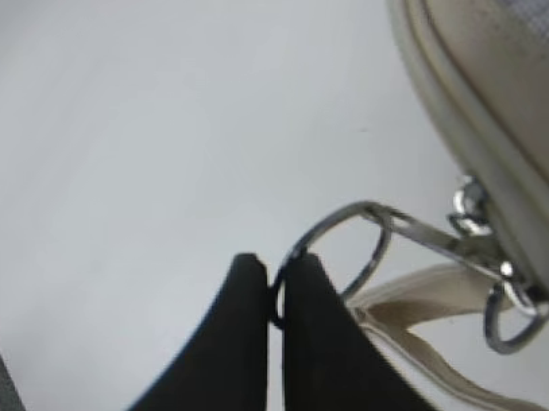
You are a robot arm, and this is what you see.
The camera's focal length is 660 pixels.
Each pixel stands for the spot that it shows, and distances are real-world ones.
Please estimate how far the spot at pixel (x=355, y=150) lies from the spot at pixel (x=115, y=148). Roughly is fine. Spell it out.
Answer: Twelve centimetres
What distance separates the spot at pixel (x=355, y=150) from the camera? Roughly is fine. Spell it out.
Answer: Twenty-three centimetres
Find the distance between the spot at pixel (x=12, y=198) and the camera. Roughly is fine. Spell it out.
Answer: Thirty-two centimetres
Which is closest to the camera between the spot at pixel (x=308, y=299) and the spot at pixel (x=115, y=148)?
Answer: The spot at pixel (x=308, y=299)
